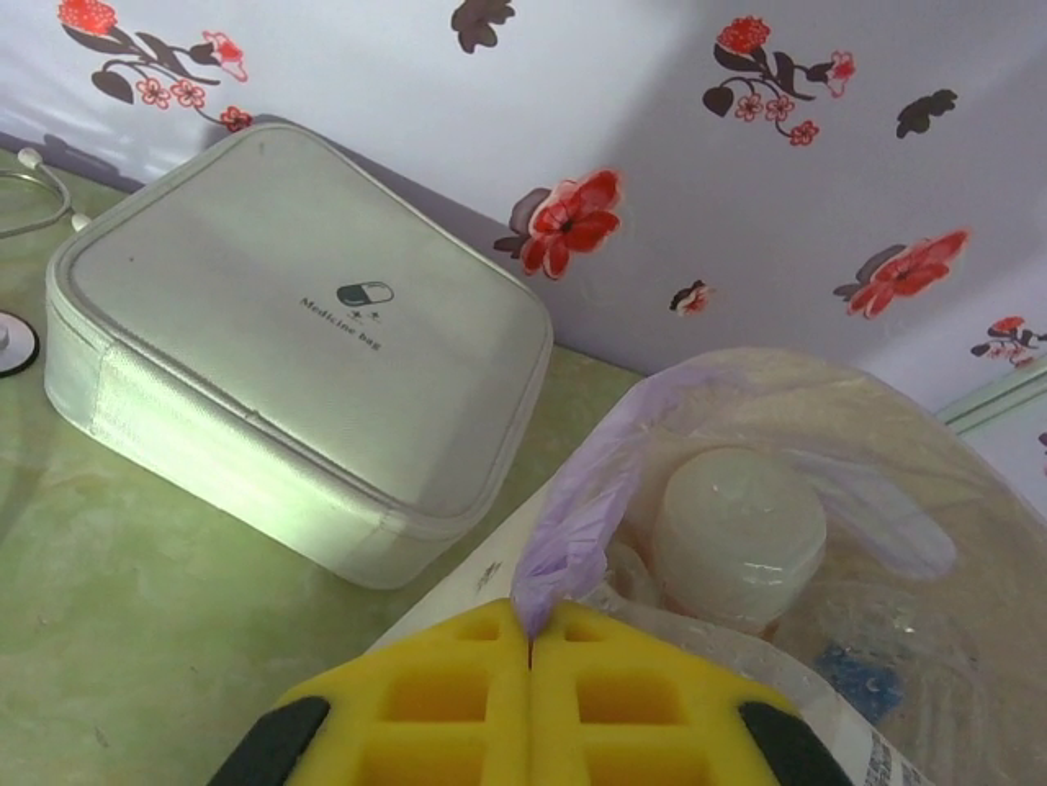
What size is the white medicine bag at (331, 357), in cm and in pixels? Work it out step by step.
Real size ≈ 25.9 cm
Endpoints: (91, 224), (513, 458)
Size in pixels = sqrt((513 - 91)^2 + (458 - 224)^2) = 483 px
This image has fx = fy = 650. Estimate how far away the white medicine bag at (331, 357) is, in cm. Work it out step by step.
Depth = focal length * real size / size in pixels = 650 * 25.9 / 483 = 34.9 cm
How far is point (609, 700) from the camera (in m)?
0.071
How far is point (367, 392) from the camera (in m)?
0.361
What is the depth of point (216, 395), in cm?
31.6
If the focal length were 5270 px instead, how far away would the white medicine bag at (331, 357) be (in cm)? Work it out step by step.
Depth = focal length * real size / size in pixels = 5270 * 25.9 / 483 = 282.6 cm
